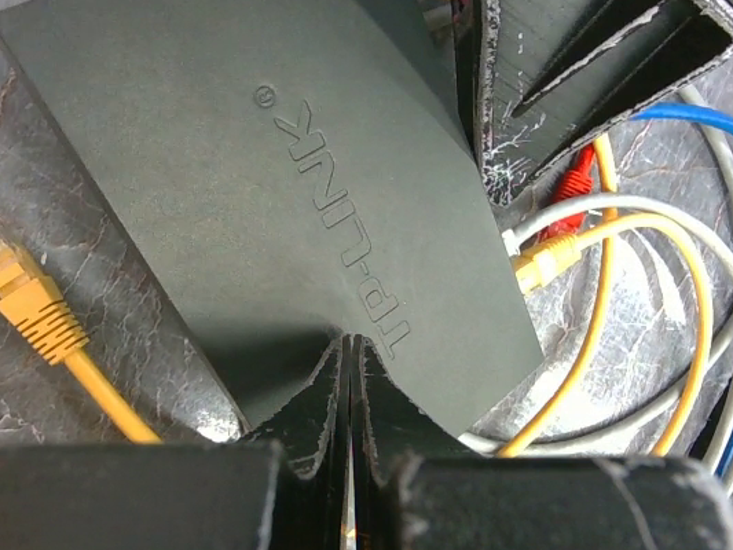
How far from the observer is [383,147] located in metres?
0.151

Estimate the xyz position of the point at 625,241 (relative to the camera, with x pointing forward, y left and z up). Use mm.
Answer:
(245, -117, 15)

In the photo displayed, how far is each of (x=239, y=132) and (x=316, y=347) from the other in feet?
0.198

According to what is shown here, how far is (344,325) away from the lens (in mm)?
152

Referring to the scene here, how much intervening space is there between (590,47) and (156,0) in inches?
4.16

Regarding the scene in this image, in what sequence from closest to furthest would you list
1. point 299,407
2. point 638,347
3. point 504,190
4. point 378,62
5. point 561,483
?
point 561,483 < point 299,407 < point 378,62 < point 504,190 < point 638,347

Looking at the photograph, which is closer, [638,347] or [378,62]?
[378,62]

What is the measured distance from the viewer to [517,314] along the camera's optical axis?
180 millimetres

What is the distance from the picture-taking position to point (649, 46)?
5.55 inches

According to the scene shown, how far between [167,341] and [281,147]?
0.248ft

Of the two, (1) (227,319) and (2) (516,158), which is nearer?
(1) (227,319)

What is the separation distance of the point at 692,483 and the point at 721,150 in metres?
0.282

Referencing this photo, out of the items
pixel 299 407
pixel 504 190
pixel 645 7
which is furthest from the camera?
pixel 504 190

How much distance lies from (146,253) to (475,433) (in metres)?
0.156

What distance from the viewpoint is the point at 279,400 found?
0.147m

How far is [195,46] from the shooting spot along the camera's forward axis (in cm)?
12.4

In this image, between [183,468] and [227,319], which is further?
[227,319]

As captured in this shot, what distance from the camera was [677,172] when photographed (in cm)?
25.4

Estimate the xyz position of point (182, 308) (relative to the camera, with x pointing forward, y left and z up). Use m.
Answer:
(0.133, 0.046, -0.008)

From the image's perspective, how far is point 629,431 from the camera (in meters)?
0.262

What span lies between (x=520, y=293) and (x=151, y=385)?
0.406 feet

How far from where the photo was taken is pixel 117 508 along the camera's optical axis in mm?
31

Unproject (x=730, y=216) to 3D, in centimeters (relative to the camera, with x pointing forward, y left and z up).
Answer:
(27.3, -18.4, 3.0)
